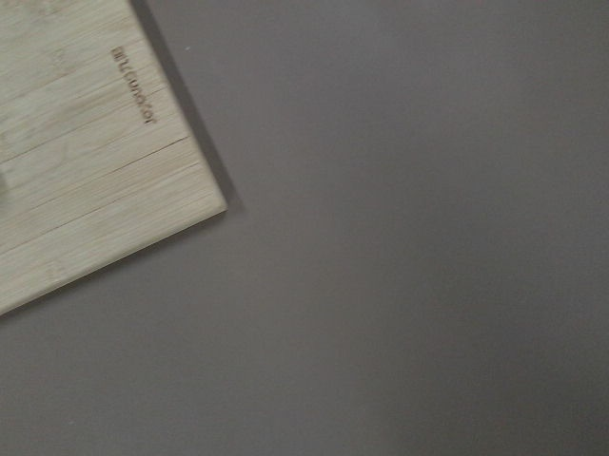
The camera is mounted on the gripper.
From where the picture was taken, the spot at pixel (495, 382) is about thirty-six centimetres away.
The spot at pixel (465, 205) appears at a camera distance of thirty-seven centimetres.
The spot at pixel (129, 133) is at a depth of thirty-six centimetres.
